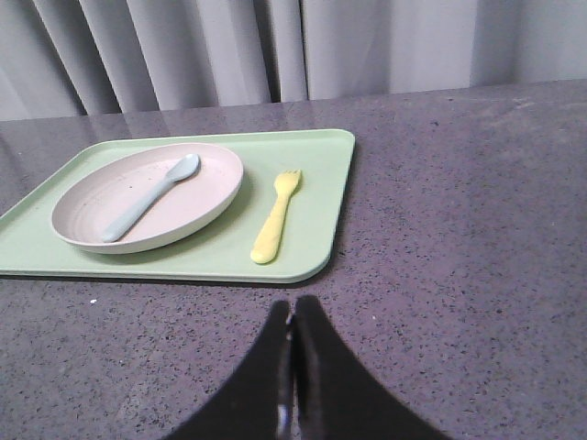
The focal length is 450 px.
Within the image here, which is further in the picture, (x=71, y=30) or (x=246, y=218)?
(x=71, y=30)

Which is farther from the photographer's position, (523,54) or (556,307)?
(523,54)

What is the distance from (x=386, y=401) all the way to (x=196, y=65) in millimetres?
739

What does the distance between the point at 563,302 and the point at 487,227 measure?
0.089 meters

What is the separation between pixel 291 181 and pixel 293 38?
10.97 inches

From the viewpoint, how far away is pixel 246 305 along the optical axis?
0.348 metres

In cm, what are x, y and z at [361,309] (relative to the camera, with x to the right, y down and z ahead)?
(5.1, 7.2, 32.6)

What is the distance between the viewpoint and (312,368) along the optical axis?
0.264 feet

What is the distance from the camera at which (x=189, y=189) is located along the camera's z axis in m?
0.496

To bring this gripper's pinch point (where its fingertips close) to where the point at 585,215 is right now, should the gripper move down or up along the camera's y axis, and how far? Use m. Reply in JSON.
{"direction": "up", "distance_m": 0.027}

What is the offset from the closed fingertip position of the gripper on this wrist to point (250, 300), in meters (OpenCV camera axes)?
(-0.034, 0.039, 0.235)

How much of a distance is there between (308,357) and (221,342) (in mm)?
252

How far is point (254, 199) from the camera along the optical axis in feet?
1.536

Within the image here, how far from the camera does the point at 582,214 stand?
372mm

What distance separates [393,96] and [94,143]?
437 mm

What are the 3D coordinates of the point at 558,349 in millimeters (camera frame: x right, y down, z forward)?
(162, 85, 276)

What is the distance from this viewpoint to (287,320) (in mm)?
100

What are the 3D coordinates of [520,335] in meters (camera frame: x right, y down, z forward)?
(0.145, 0.080, 0.289)

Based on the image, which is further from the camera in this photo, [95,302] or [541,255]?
[95,302]

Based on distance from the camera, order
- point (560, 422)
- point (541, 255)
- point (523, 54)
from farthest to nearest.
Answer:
point (523, 54), point (541, 255), point (560, 422)

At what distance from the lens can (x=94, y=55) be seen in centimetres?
77.0

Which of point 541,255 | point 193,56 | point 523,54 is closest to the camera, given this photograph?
point 541,255

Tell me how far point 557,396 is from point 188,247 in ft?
0.982

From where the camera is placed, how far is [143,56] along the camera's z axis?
752mm

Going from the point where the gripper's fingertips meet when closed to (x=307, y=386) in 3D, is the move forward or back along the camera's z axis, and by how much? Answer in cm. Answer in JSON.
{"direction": "back", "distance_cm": 4.0}

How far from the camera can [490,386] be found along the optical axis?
10.37 inches

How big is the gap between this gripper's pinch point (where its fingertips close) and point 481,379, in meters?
0.199
